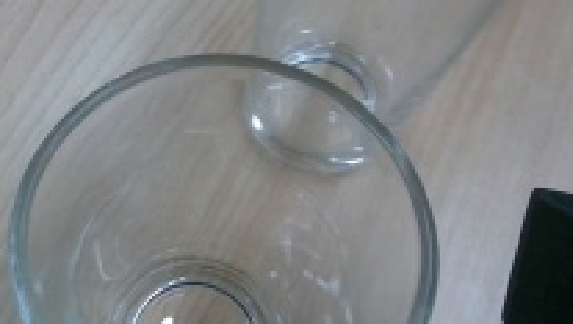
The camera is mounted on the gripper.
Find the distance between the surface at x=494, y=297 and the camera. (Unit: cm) 21.2 centimeters.
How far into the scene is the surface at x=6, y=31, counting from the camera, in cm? 22.4 centimeters.
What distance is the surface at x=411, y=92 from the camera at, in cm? 18.3 centimeters.
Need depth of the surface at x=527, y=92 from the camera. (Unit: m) 0.252 meters.
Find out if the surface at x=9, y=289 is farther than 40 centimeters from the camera Nope.
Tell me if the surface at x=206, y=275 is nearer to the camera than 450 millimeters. Yep.
